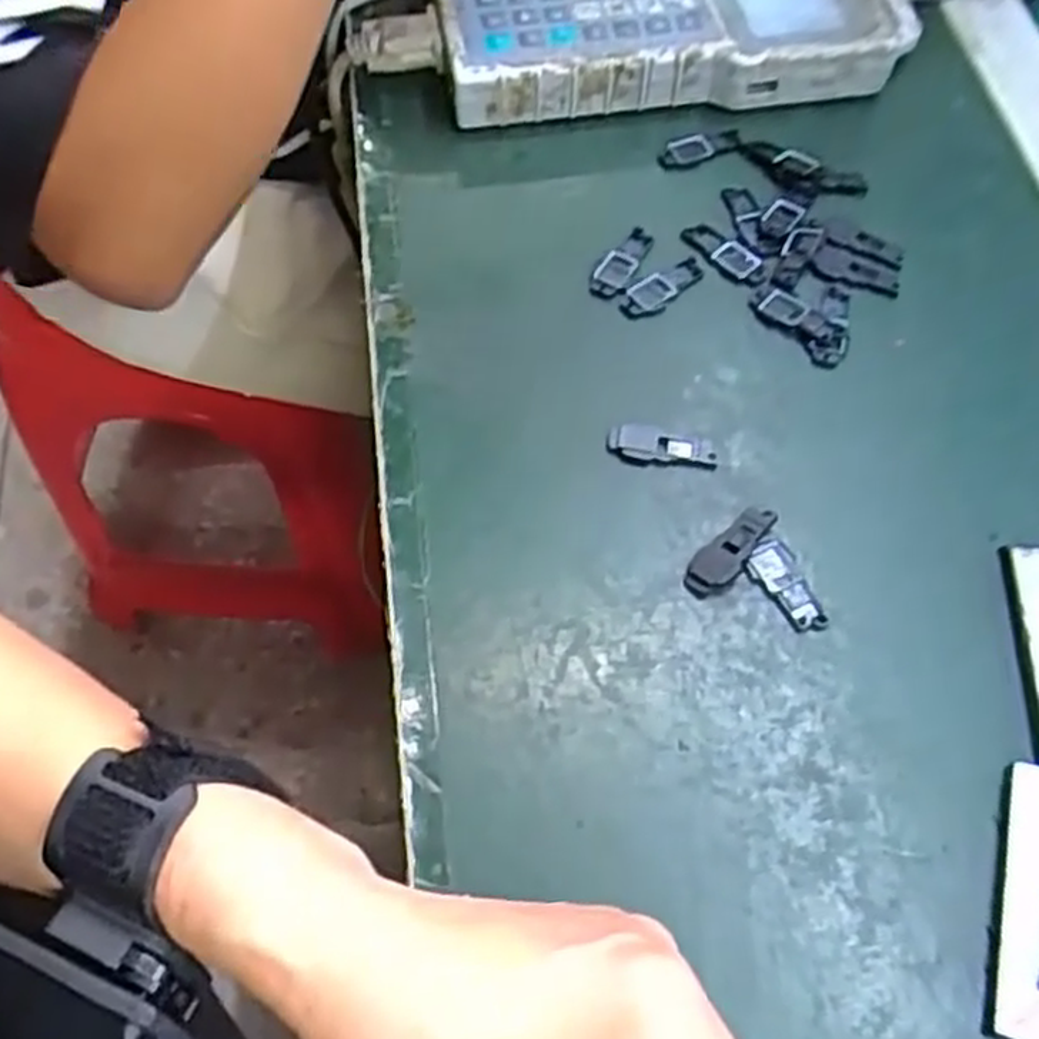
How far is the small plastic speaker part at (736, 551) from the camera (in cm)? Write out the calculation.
Edge pixels: (758, 508), (694, 595)
Physical span: about 3.8 cm
Span in the image = sqrt((758 - 694)^2 + (595 - 508)^2) = 108 px
Focal length: about 1030 px
Distance = focal length * physical span / span in the image = 1030 * 3.8 / 108 = 36.2 cm
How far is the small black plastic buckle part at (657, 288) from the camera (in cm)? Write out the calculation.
Edge pixels: (621, 310), (702, 269)
Physical span: about 3.7 cm
Span in the image = sqrt((702 - 621)^2 + (310 - 269)^2) = 91 px
Distance = focal length * physical span / span in the image = 1030 * 3.7 / 91 = 41.9 cm
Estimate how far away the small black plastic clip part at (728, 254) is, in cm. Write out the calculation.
Edge pixels: (686, 228), (758, 282)
Physical span: about 3.8 cm
Span in the image = sqrt((758 - 686)^2 + (282 - 228)^2) = 90 px
Distance = focal length * physical span / span in the image = 1030 * 3.8 / 90 = 43.5 cm
